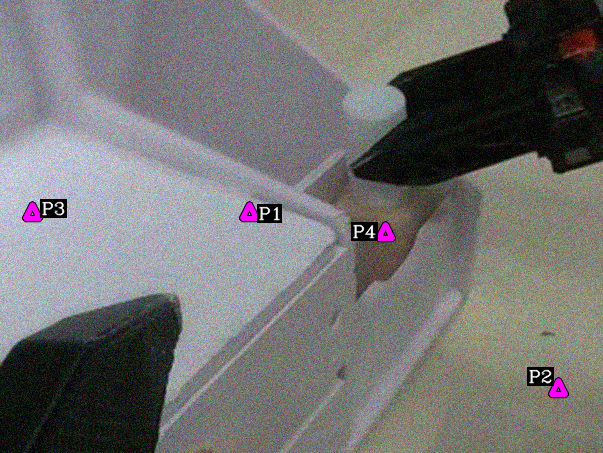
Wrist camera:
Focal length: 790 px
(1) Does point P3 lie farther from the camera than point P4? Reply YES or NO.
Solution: NO
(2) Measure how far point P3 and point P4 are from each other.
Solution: 137 millimetres
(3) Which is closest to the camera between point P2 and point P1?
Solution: point P1
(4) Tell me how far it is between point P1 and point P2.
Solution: 171 millimetres
